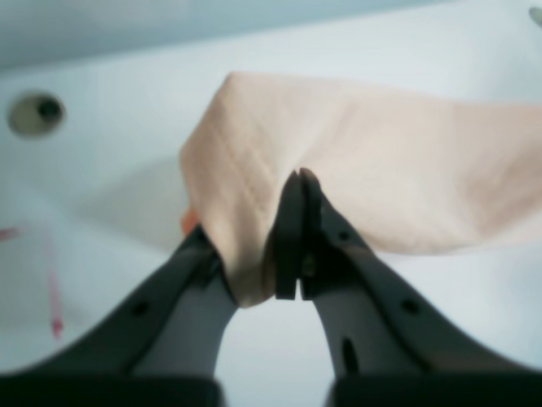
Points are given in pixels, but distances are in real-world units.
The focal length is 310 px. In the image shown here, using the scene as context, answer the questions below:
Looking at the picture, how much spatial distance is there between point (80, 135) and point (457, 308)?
0.515 m

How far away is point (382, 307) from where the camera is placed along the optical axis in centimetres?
6.3

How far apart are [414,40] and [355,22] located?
0.099 m

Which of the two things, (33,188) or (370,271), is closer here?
(370,271)

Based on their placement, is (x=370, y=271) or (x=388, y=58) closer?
(x=370, y=271)

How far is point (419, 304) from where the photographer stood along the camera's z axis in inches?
2.55

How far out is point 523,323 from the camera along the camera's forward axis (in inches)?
13.07

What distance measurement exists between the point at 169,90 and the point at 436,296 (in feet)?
1.454

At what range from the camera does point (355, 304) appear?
0.073 m

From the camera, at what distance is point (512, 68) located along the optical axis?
474mm

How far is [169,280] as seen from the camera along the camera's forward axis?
0.073m

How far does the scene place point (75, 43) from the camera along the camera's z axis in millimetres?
421

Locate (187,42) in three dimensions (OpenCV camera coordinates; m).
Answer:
(-0.125, -0.241, 0.464)

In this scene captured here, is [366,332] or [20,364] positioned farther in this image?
[20,364]

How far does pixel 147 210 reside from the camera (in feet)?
1.253

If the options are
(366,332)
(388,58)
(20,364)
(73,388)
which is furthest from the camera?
(388,58)

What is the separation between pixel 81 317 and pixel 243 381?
18.5 cm

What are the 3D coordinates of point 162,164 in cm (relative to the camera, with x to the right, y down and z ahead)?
(-14.2, -5.1, 40.7)

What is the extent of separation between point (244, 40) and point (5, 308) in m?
0.468

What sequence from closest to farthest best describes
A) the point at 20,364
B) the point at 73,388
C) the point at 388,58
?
the point at 73,388, the point at 20,364, the point at 388,58

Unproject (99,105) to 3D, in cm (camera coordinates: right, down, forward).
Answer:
(-23.9, -13.6, 43.3)

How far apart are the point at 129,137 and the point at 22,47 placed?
177 millimetres

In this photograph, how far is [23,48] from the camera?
407 millimetres
